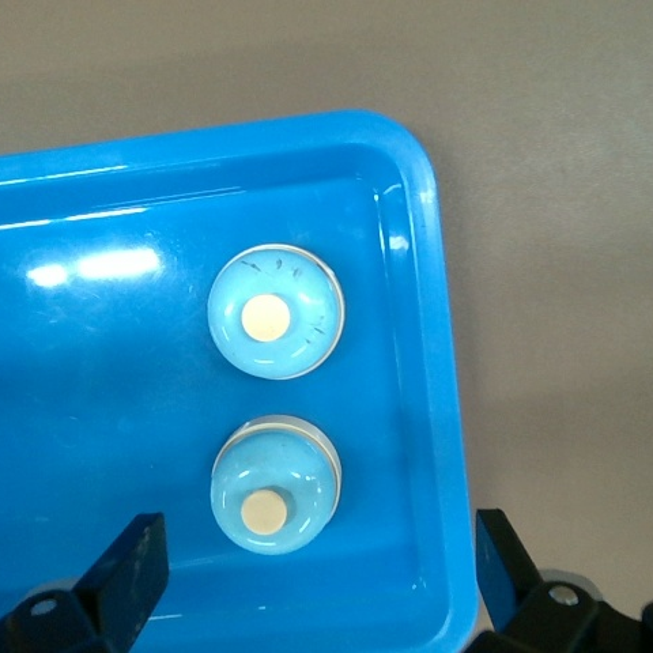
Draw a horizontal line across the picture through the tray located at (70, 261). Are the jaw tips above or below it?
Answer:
The jaw tips appear below the tray located at (70, 261) in the picture.
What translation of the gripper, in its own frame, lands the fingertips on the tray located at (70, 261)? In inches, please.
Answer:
In the tool frame, the offset from the fingertips to the tray located at (70, 261) is 5.1 in to the left, 3.2 in up and 4.2 in forward.
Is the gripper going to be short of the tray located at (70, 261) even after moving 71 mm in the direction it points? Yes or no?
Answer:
yes
